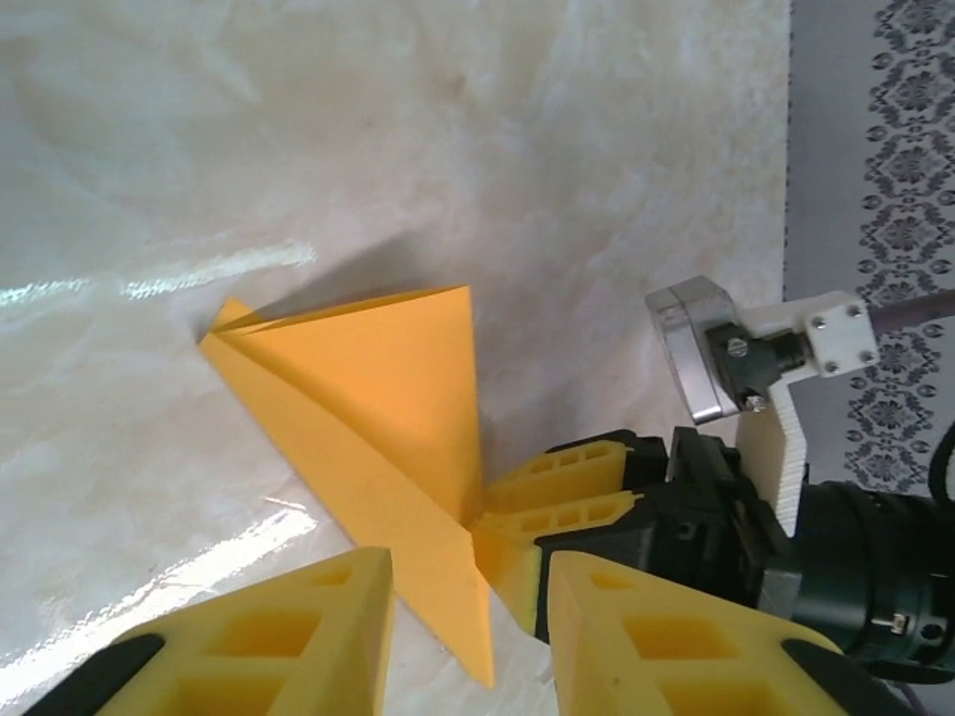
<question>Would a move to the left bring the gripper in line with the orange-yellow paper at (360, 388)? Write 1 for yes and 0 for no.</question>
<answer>1</answer>
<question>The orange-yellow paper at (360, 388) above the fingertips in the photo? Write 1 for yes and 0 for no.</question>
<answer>1</answer>
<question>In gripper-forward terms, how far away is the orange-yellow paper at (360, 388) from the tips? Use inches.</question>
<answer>3.6</answer>
